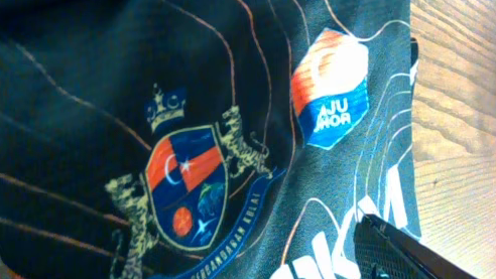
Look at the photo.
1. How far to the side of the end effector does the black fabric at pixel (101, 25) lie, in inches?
1.4 in to the left
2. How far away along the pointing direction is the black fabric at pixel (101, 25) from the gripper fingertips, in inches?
0.6 in
